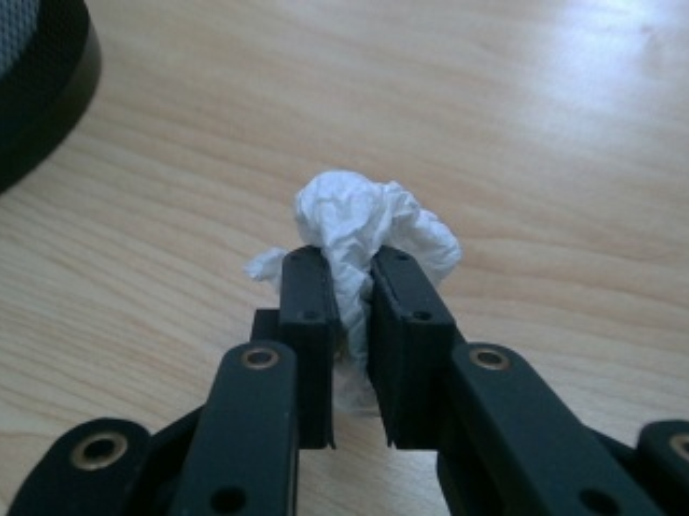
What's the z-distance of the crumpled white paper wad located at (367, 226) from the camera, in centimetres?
10.6 centimetres
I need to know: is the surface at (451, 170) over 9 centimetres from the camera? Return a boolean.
true
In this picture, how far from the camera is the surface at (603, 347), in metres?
0.140 metres
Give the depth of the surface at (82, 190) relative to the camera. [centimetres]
17.1 centimetres
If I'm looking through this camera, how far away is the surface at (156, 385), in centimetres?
13.1 centimetres
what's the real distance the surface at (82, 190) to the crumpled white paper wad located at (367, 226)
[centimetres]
12.5 centimetres
